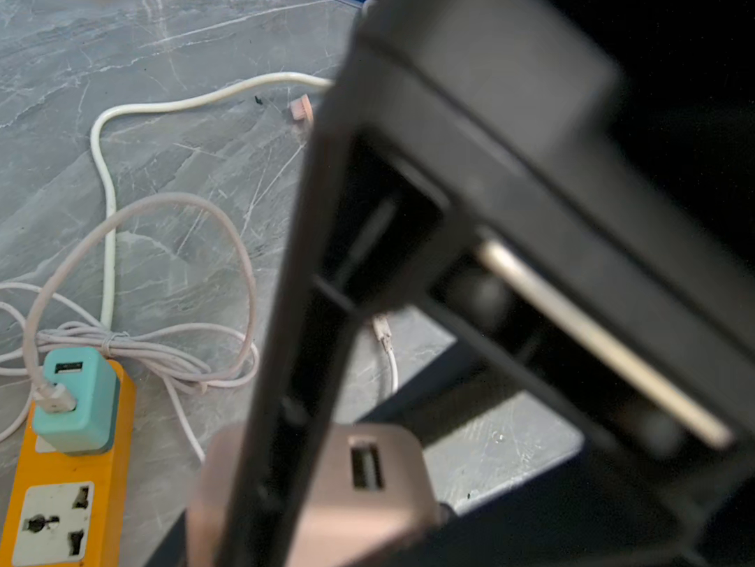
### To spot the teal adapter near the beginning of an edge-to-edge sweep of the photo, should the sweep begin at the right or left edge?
left

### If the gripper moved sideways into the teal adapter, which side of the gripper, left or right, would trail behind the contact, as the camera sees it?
right

